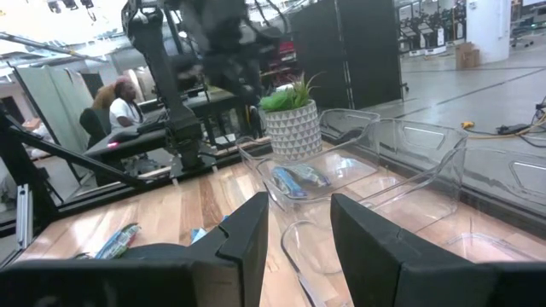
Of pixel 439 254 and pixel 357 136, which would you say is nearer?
pixel 439 254

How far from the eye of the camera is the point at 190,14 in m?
0.44

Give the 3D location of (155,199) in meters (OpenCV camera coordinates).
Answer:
(-0.280, 0.110, 0.662)

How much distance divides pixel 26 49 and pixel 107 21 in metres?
1.13

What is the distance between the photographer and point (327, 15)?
4149 millimetres

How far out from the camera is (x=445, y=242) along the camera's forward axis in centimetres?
33.0

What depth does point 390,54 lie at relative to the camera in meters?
4.13

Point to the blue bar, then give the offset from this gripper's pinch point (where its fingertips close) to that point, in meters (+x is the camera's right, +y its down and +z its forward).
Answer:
[290,182], offset (0.023, 0.037, 0.426)

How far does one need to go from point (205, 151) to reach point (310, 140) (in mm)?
298

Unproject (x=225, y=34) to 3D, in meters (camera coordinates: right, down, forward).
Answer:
(-0.073, -0.183, 0.425)

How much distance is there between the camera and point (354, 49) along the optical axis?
4217 millimetres

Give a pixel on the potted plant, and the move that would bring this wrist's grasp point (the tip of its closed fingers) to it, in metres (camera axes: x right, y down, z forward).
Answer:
[290, 120], offset (0.031, -0.097, 0.551)

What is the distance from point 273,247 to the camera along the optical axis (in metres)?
0.39

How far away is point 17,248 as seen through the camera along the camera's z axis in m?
0.57

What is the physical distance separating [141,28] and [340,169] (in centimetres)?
55.5

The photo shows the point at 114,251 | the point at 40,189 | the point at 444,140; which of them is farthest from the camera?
the point at 40,189

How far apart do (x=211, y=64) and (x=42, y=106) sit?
159.48 inches

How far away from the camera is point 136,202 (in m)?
0.67

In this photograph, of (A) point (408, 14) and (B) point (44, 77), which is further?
(A) point (408, 14)
